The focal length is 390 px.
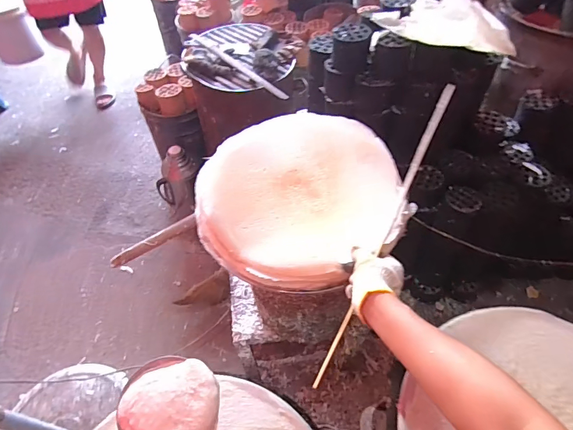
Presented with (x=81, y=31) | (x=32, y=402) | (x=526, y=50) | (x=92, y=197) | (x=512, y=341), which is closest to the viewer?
(x=512, y=341)

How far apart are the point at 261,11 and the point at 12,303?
1.710 metres

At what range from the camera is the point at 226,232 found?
67.0 cm

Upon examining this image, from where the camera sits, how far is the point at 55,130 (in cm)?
245.7

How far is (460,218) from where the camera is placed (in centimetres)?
118.2

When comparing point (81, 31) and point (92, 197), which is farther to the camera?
point (81, 31)

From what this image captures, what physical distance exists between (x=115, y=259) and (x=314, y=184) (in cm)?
38.7

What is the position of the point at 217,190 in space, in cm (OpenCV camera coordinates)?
(-12.5, -4.4, 70.7)

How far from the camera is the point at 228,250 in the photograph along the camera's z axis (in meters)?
0.662

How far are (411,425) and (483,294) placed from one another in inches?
43.92

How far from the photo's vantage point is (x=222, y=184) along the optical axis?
0.717 metres

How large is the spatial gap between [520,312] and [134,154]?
81.14 inches

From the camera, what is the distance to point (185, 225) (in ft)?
2.379

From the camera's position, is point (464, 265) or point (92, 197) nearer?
point (464, 265)

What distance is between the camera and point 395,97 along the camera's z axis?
1.066 metres

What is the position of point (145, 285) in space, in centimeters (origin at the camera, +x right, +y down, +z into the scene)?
(-58.4, 29.0, 161.2)

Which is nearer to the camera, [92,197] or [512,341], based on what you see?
[512,341]

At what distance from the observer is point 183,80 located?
161.9 cm

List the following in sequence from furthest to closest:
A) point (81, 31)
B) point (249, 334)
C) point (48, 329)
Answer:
point (81, 31) → point (48, 329) → point (249, 334)

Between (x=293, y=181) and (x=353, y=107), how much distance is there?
47.5cm

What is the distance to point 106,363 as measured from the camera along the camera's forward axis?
146.0 cm

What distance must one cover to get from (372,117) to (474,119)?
297 millimetres

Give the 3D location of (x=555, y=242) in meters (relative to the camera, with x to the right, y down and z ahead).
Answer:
(0.934, 0.094, 1.353)
